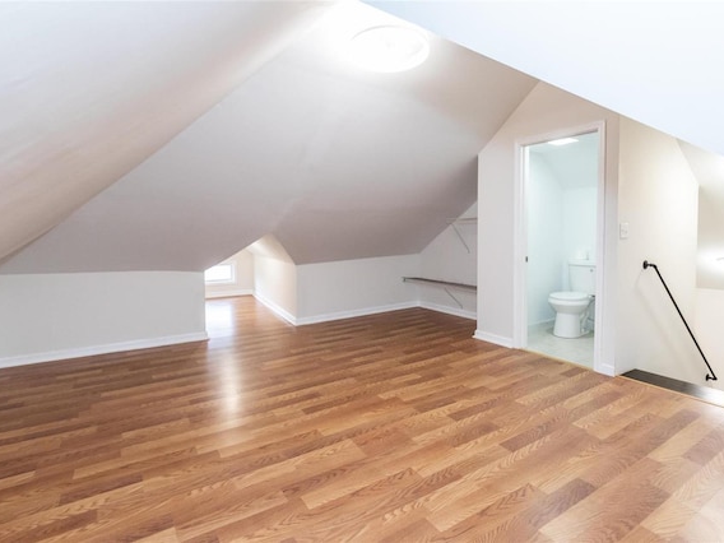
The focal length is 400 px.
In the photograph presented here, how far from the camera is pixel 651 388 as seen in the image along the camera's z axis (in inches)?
105

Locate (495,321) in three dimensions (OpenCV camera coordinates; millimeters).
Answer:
(1280, 482, 3814)

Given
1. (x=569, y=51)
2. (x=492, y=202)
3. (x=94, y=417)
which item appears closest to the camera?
(x=569, y=51)

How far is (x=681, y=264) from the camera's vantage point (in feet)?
10.9

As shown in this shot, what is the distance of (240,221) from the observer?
3803mm

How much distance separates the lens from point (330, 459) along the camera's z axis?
77.4 inches

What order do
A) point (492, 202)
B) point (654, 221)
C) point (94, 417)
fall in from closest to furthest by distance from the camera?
1. point (94, 417)
2. point (654, 221)
3. point (492, 202)

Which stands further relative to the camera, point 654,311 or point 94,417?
point 654,311

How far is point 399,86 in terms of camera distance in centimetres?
281

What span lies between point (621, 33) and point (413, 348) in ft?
10.4

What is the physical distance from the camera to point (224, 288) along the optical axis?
7.03 m

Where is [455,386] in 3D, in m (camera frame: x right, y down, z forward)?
(0.66, 0.81, 2.81)

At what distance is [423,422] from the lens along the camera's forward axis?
2.30 metres

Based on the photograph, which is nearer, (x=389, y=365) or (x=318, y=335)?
(x=389, y=365)

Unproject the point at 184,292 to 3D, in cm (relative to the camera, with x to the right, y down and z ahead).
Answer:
(-185, 22, 426)

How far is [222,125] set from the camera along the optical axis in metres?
2.69

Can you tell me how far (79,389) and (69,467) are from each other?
3.98 feet

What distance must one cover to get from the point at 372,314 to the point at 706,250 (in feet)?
11.9

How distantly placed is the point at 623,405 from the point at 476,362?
43.7 inches

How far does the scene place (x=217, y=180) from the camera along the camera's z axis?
316 cm

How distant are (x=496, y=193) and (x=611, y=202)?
103 centimetres

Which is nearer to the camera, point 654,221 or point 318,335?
point 654,221

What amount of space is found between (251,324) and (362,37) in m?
3.67
